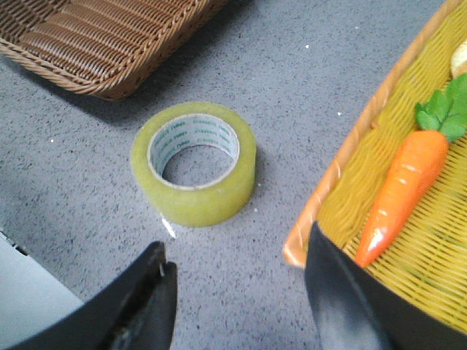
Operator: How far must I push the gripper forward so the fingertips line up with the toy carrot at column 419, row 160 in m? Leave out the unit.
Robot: 0.191
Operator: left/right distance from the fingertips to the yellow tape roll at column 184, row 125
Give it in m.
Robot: left 0.050
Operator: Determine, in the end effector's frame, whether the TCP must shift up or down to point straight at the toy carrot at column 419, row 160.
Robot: down
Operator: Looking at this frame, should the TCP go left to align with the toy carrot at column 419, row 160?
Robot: No.
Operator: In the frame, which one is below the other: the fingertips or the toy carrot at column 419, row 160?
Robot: The fingertips.
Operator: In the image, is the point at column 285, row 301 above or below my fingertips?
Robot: Below.
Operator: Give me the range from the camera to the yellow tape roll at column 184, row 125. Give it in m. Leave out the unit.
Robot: 0.347
